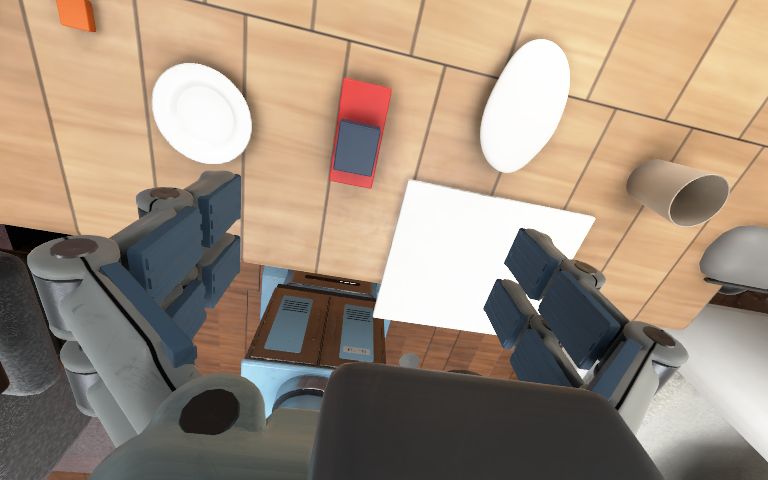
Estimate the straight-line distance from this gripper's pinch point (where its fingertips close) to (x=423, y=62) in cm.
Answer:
34.3

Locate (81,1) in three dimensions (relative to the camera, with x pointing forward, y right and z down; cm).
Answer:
(35.5, -32.7, -25.8)

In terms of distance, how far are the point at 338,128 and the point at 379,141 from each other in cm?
5.5

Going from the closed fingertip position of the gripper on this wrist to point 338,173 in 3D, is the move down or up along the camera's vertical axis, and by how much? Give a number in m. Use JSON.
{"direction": "up", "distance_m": 0.095}

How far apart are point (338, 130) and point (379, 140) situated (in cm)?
5.4

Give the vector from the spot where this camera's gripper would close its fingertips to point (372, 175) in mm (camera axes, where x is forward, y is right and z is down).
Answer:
(299, -13, -92)

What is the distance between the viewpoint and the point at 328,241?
1.705 feet

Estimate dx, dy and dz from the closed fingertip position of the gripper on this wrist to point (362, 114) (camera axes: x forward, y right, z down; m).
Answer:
(0.261, -0.024, -0.161)

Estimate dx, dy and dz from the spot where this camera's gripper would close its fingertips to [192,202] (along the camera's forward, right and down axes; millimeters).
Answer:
(-45, -58, -16)

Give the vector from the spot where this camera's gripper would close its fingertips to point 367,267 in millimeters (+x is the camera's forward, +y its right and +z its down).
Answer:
(396, -24, 41)

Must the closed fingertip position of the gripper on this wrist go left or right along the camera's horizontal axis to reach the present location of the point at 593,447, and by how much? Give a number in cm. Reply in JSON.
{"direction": "right", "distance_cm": 2.2}

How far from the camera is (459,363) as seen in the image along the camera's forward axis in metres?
1.76

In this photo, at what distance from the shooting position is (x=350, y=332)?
40.83 inches

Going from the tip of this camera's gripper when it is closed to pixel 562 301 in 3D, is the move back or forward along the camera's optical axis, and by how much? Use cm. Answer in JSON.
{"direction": "back", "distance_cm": 3.7}

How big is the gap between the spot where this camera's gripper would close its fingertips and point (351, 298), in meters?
1.08

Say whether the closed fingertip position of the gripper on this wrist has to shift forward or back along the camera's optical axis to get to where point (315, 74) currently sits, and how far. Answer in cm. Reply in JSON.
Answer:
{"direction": "forward", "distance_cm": 25.7}

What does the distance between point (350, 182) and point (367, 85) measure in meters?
0.12

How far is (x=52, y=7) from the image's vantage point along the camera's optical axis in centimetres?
36.6

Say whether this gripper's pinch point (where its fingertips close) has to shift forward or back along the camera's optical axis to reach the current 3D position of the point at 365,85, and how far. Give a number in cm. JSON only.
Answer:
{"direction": "forward", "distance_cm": 24.5}

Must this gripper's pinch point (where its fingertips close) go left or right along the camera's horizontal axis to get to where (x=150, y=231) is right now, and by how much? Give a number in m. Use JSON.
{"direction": "left", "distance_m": 0.059}
